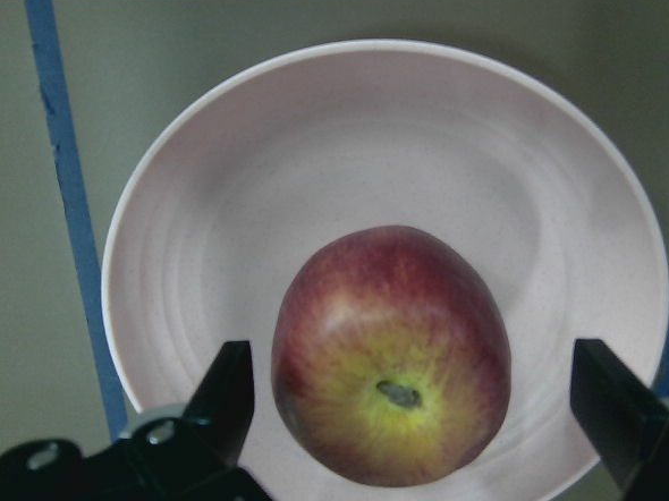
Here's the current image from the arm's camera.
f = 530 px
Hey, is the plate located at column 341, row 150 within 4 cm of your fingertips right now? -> Nope
